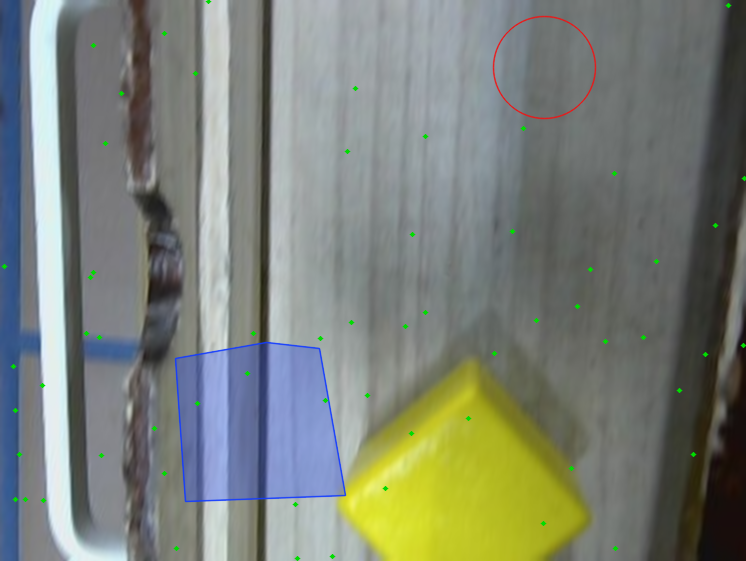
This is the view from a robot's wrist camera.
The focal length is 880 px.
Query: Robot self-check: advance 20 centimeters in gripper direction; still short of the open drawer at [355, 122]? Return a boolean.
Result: false
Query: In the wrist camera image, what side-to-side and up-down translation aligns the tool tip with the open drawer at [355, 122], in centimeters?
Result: left: 2.9; up: 8.1
